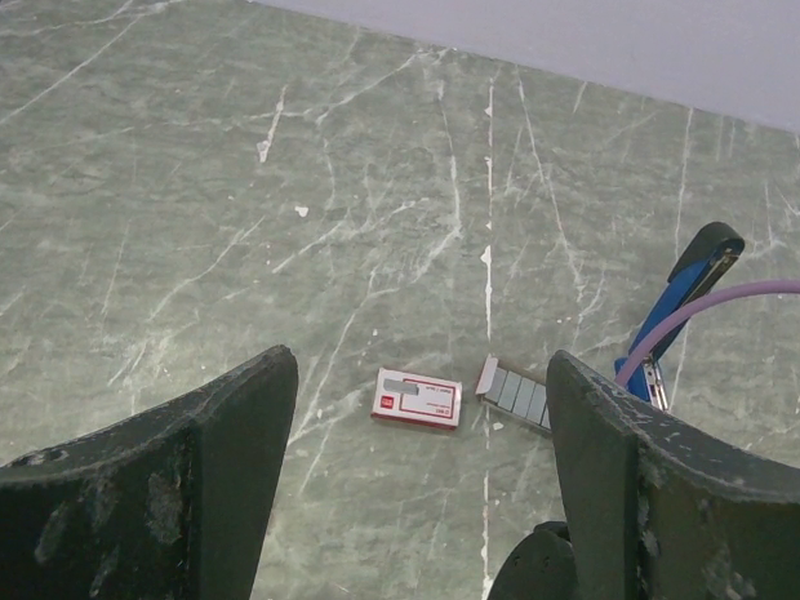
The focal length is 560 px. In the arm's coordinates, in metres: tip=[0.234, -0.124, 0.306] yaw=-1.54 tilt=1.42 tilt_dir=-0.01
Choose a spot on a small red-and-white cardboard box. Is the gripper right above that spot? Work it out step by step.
Small red-and-white cardboard box: at (418, 400)
Going straight down, the gripper lands at: (323, 518)
Error right in the image ~ 0.062 m
Error up in the image ~ 0.088 m
Image right, in the arm's axes = (cos(yaw), sin(yaw)) = (cos(-1.54), sin(-1.54)) = (0.031, -1.000)
Image up, in the arm's axes = (-sin(yaw), cos(yaw)) = (1.000, 0.031)
Move = error right * image right + error up * image up = 0.062 * (0.031, -1.000) + 0.088 * (1.000, 0.031) = (0.090, -0.059) m
Goal = tip + move = (0.234, -0.124) + (0.090, -0.059) = (0.324, -0.183) m
Distance to move = sqrt(0.090**2 + (-0.059)**2) = 0.108 m
Lined up (within 0.02 m)? 0.108 >= 0.02, so no
